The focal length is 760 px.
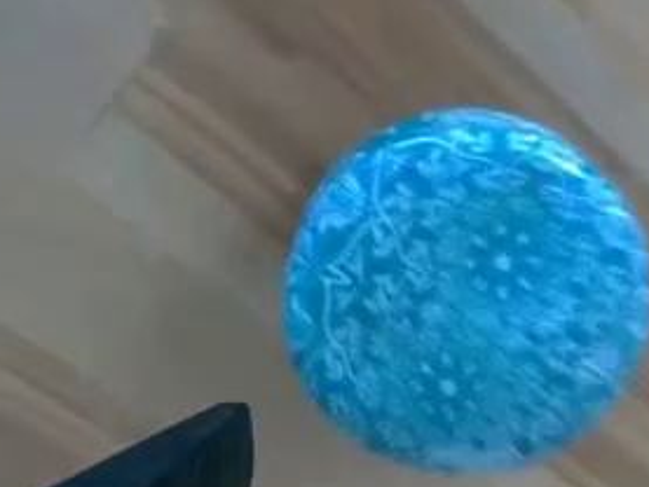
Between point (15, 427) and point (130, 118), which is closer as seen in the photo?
point (130, 118)

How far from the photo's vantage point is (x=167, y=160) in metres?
0.161

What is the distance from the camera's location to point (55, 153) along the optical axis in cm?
16.2

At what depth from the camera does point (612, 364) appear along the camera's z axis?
0.120m

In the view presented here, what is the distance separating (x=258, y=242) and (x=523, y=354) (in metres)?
0.066

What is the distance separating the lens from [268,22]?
15.2 centimetres

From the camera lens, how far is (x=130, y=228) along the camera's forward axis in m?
0.166

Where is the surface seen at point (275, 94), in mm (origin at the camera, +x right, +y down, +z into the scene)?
(-9, -29, 156)

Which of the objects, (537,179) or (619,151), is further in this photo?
(619,151)

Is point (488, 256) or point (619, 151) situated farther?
point (619, 151)

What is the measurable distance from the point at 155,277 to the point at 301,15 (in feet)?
0.204

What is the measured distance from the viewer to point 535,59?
150 mm

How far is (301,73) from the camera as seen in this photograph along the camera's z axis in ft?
0.506

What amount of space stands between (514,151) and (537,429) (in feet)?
0.155

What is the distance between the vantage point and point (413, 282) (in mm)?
122

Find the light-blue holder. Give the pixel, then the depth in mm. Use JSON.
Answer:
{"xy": [472, 284], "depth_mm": 120}

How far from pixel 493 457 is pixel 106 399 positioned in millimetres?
92

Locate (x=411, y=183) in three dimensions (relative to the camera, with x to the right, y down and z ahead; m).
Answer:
(0.014, -0.009, 0.121)
